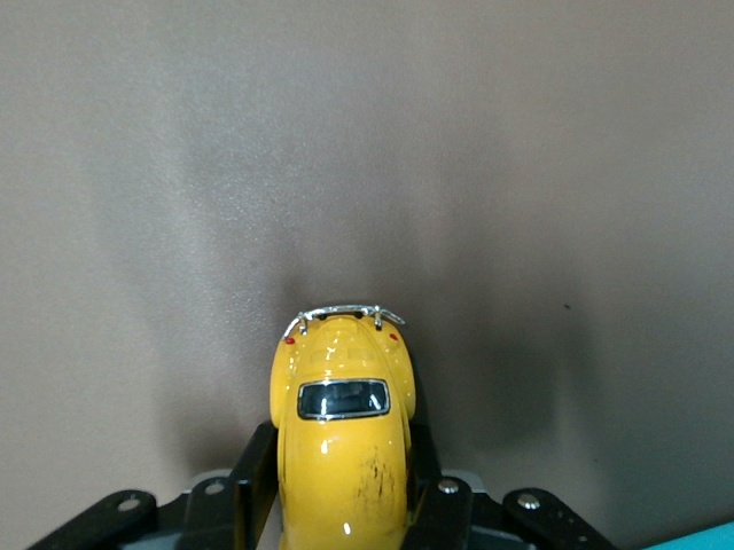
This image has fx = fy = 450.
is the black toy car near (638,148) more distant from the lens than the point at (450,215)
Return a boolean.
I can't see the black toy car here.
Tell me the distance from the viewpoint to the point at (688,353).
Somewhere near 0.163 m.
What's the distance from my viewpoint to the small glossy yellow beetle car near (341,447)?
Its depth is about 0.119 m.
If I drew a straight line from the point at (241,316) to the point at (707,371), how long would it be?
I get 0.170 m.
